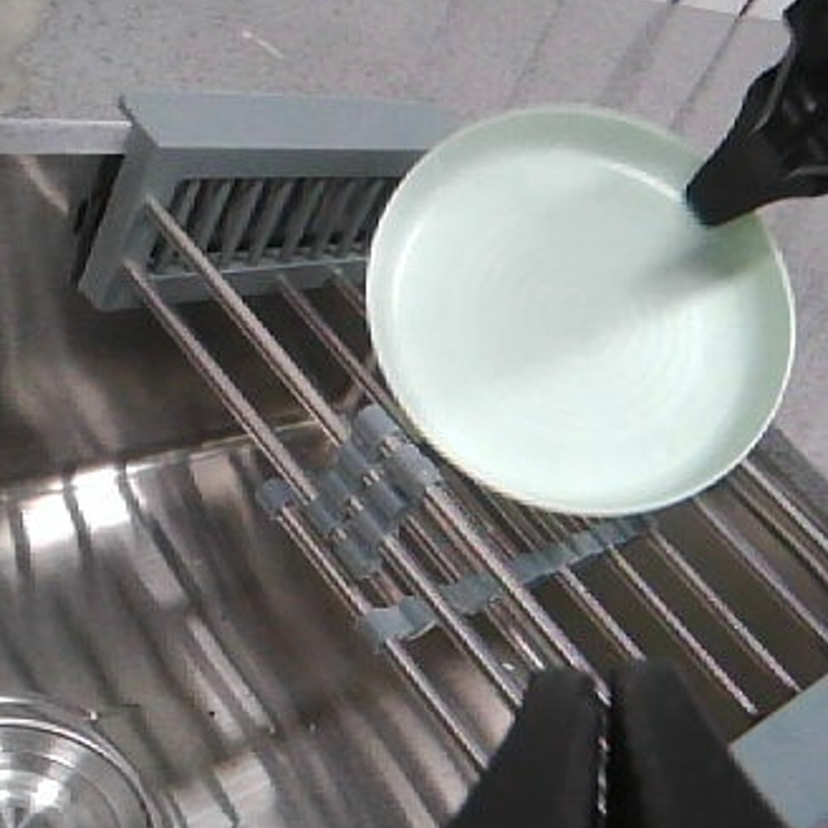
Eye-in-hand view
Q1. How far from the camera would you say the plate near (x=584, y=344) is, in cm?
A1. 49.9 cm.

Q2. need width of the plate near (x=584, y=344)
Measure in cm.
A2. 16.9 cm.

